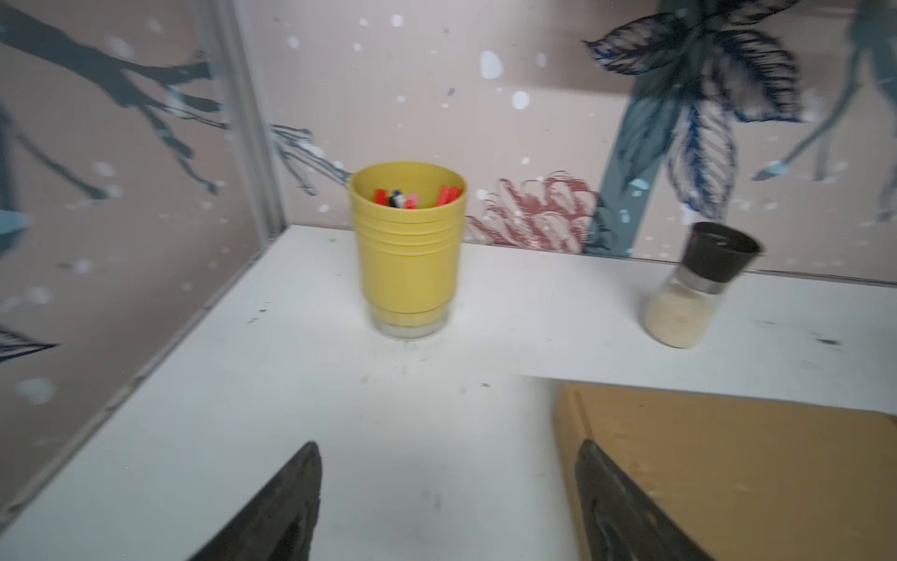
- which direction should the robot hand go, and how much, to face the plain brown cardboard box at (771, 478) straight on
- 23.0 cm to the right / 13.1 cm down
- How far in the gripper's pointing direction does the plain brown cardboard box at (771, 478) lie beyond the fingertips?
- 7.4 cm
